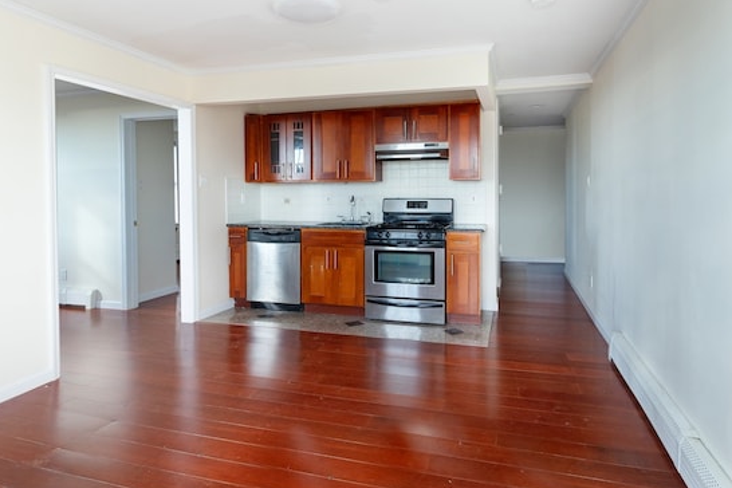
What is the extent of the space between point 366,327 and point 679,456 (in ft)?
9.48

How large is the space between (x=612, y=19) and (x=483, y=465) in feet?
9.92

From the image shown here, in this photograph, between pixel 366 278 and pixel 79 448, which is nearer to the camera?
pixel 79 448

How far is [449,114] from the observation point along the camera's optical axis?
4981 mm

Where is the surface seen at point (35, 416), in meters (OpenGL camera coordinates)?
(-1.83, -0.95, -2.78)

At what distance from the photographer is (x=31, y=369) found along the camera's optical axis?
10.5 feet

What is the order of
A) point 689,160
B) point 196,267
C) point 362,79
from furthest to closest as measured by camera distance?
point 196,267 → point 362,79 → point 689,160

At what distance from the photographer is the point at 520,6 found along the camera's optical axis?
123 inches

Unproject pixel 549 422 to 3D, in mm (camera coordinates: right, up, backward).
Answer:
(976, -954, -2609)

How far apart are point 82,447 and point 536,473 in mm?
2124

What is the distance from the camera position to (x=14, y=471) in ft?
7.22

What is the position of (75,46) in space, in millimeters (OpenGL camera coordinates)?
(-2027, 1382, -3550)

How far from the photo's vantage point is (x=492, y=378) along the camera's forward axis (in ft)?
10.8

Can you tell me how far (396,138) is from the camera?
5175 mm

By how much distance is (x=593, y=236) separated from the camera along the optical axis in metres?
4.89

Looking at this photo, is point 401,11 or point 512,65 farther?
point 512,65

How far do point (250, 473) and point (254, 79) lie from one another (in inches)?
138

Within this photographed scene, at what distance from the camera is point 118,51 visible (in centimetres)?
392

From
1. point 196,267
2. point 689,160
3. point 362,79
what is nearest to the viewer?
point 689,160

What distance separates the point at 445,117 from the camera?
5.00m

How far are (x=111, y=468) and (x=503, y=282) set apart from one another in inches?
230

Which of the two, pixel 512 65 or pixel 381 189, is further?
pixel 381 189

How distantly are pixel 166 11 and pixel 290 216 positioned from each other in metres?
3.02
